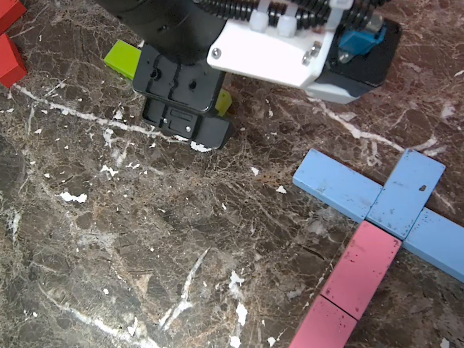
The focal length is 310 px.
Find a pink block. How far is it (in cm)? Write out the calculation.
Pixel: (360, 269)
Endpoints: (339, 306), (383, 230)
Apparent span = √((383 - 339)² + (306 - 230)²) = 88 px
Physical span ≈ 6.0 cm
Depth = focal length · physical span / apparent span = 310 · 6.0 / 88 = 21.1 cm
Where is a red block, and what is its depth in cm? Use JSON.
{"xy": [8, 8], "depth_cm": 39.5}
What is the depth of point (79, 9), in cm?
38.6
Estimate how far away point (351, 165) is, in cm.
25.6
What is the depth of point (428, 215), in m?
0.219
